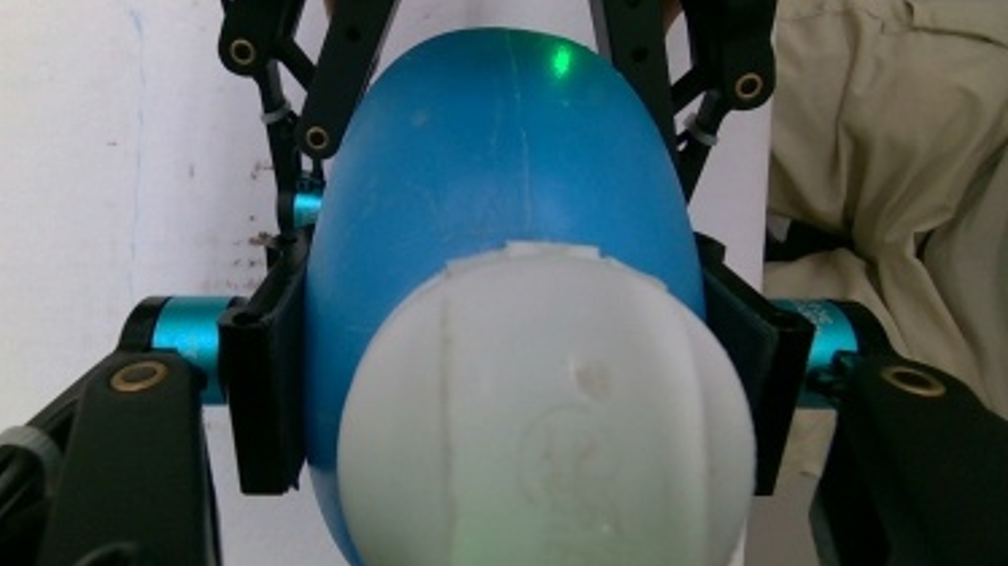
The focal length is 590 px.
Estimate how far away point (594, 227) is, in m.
0.074
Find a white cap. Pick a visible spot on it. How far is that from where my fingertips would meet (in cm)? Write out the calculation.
Where the fingertips would meet: pixel (489, 286), depth ≈ 11.2 cm
White cap: pixel (545, 454), depth ≈ 5.3 cm
Ahead = object depth - fingertip depth = 5.3 - 11.2 = -5.9 cm
Right of the fingertips ≈ 0.0 cm
Down from the fingertips ≈ 1.2 cm
Straight-line distance = √(ahead² + right² + down²) = √((-5.9)² + 0.0² + 1.2²) = 6.0 cm
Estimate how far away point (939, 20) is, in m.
0.375
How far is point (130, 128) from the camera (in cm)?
27.2
